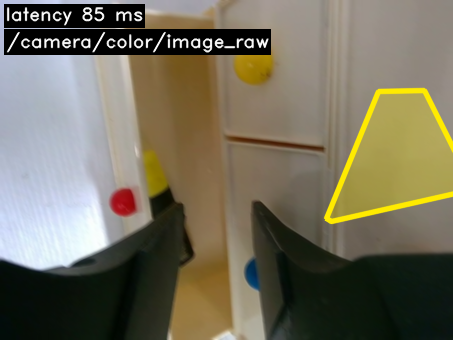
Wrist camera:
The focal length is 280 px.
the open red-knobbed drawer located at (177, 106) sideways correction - 3.7 cm left
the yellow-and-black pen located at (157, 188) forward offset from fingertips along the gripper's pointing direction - 5.4 cm
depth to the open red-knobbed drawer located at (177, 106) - 23.7 cm
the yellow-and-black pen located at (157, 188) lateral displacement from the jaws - 5.1 cm left
